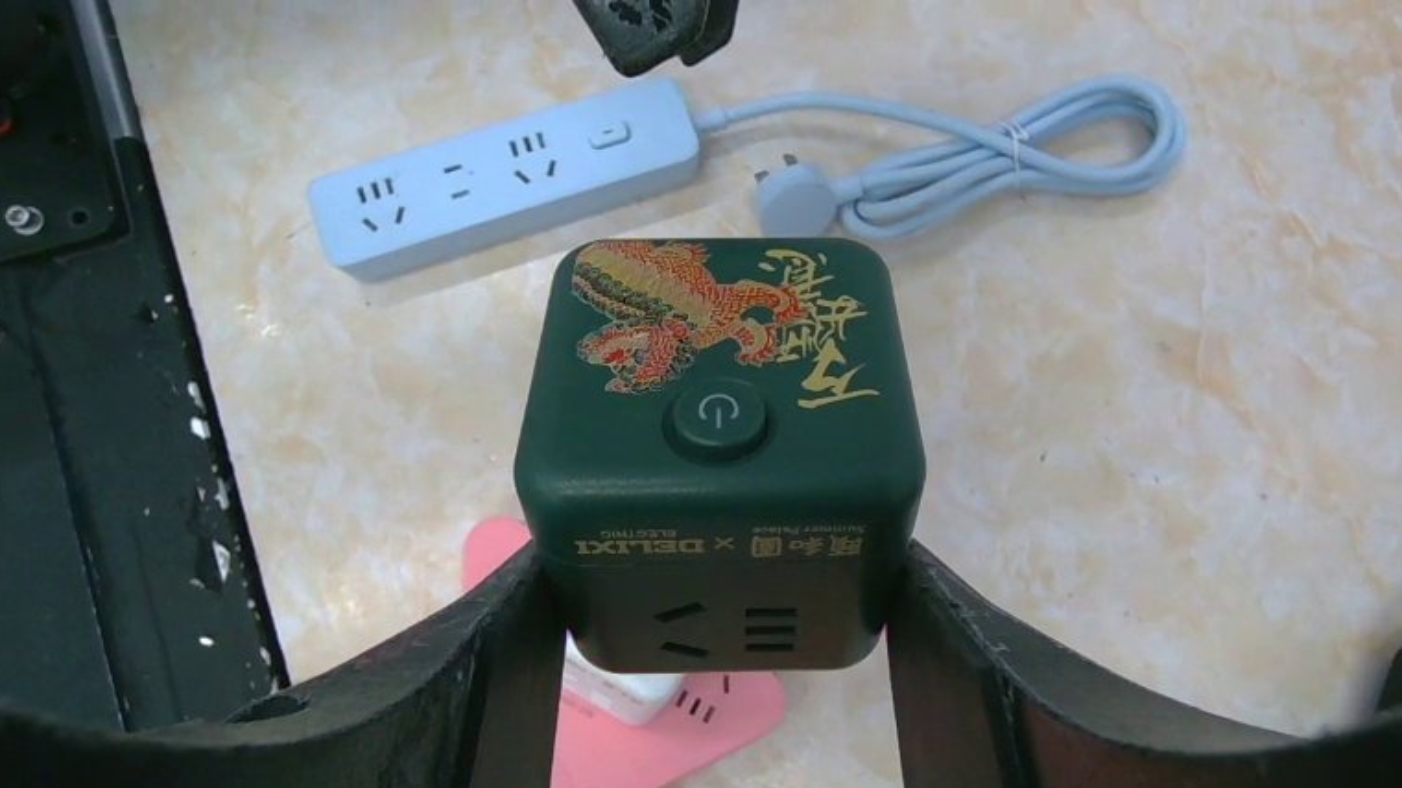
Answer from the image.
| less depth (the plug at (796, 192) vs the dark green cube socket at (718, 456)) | dark green cube socket |
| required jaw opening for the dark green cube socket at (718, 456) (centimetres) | 5.4 |
